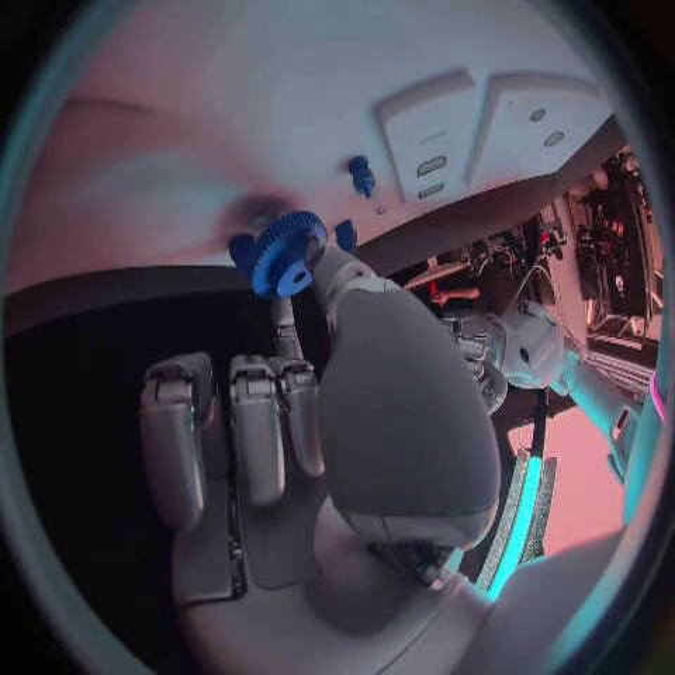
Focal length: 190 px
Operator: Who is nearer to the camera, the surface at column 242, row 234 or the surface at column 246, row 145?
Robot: The surface at column 246, row 145
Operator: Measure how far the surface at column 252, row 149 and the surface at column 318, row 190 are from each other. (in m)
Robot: 0.057 m
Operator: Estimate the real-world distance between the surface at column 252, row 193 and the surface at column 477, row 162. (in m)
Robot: 0.170 m
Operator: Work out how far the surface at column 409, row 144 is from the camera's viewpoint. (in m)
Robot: 0.081 m
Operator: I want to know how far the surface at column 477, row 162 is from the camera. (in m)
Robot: 0.100 m
